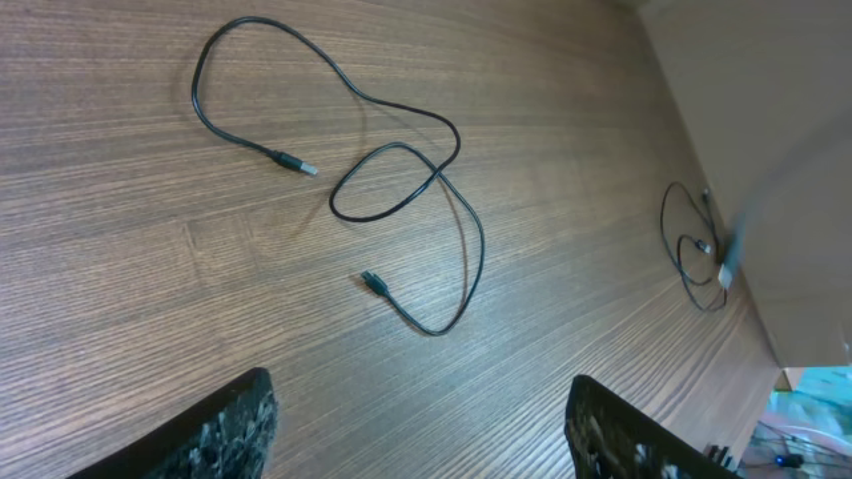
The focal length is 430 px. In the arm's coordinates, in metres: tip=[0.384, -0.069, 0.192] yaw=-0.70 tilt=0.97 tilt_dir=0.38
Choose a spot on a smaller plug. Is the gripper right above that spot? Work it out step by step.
Smaller plug: pixel (374, 281)
Spot straight below the gripper: (227, 395)
Offset right in the picture ≈ 0.094 m
Offset up in the picture ≈ 0.086 m
Picture right, in the arm's axes = (cos(yaw), sin(yaw)) = (cos(-0.70), sin(-0.70)) = (0.765, -0.644)
Picture up, in the arm's axes = (-sin(yaw), cos(yaw)) = (0.644, 0.765)
Move = offset right × picture right + offset up × picture up = 0.094 × (0.765, -0.644) + 0.086 × (0.644, 0.765) = (0.127, 0.005) m
New position = tip + move = (0.384, -0.069) + (0.127, 0.005) = (0.511, -0.064) m
Distance to move = √(0.127² + 0.005²) = 0.127 m
Lined up (within 0.02 m)? 0.127 ≥ 0.02, so no
